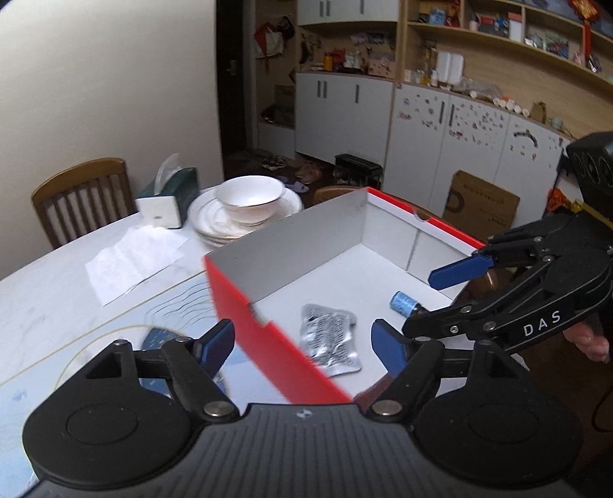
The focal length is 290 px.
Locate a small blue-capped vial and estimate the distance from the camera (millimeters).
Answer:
(402, 303), 364 millimeters

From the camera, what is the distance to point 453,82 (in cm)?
154.8

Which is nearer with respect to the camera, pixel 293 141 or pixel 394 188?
pixel 394 188

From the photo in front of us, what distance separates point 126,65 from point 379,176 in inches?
72.47

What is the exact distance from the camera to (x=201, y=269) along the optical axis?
44.2 centimetres

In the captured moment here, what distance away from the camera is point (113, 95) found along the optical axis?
83.7 centimetres

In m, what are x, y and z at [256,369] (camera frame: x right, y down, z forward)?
(-0.054, 0.130, 0.307)

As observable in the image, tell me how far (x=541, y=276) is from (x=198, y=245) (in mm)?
492

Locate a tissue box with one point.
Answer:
(169, 195)

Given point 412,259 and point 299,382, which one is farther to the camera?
point 412,259

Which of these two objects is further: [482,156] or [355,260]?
[482,156]

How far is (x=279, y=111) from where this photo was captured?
265.9 centimetres

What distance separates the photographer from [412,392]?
66 millimetres

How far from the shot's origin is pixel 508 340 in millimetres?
111

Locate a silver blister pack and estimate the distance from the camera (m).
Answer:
[332, 339], 0.323 m

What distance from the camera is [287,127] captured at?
2667 millimetres

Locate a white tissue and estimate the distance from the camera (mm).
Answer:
(134, 257), 453 mm

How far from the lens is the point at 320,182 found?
2.534m

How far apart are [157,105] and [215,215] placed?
2.943 feet

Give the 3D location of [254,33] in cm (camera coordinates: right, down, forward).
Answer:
(-51.8, -231.5, 231.0)

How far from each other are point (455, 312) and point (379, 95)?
209.5 cm
